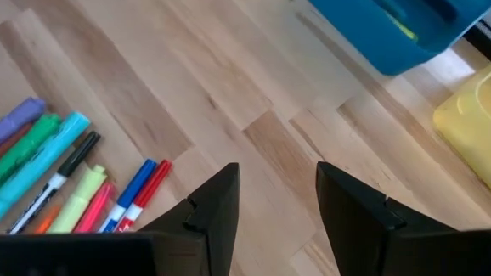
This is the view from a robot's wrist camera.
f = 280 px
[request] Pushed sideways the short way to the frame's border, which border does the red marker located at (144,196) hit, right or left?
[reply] left
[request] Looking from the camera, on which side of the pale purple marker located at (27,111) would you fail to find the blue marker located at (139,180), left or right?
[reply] left
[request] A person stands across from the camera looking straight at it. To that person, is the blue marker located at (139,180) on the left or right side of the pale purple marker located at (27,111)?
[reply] left
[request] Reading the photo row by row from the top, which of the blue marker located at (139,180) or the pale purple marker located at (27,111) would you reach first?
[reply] the pale purple marker
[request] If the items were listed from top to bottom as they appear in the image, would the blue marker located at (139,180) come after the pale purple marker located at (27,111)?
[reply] yes
